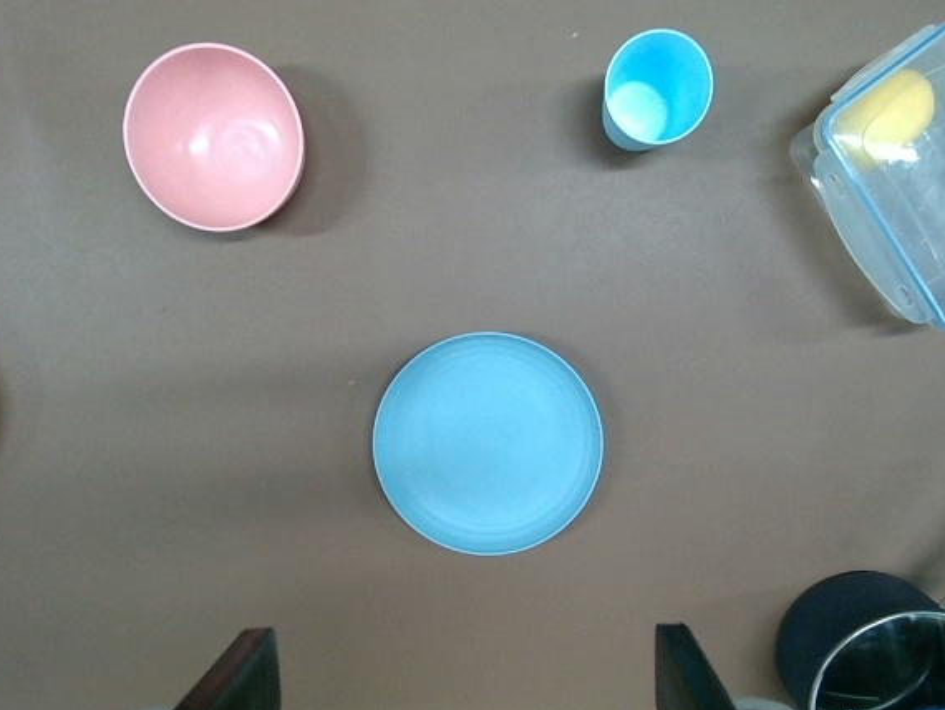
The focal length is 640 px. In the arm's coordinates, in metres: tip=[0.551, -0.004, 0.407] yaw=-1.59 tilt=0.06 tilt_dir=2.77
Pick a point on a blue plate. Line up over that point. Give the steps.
Blue plate: pixel (486, 422)
Going straight down, the gripper lands at: (504, 385)
Error right in the image: about -0.016 m
Error up in the image: about -0.033 m
Image right, in the arm's axes = (cos(yaw), sin(yaw)) = (cos(-1.59), sin(-1.59)) = (-0.019, -1.000)
Image up, in the arm's axes = (-sin(yaw), cos(yaw)) = (1.000, -0.019)
Move = error right * image right + error up * image up = -0.016 * (-0.019, -1.000) + (-0.033) * (1.000, -0.019) = (-0.033, 0.017) m
Goal = tip + move = (0.551, -0.004) + (-0.033, 0.017) = (0.518, 0.013) m
Length of the move = sqrt((-0.033)^2 + 0.017^2) = 0.037 m
Lined up to begin with (within 0.02 m)? 0.037 >= 0.02, so no
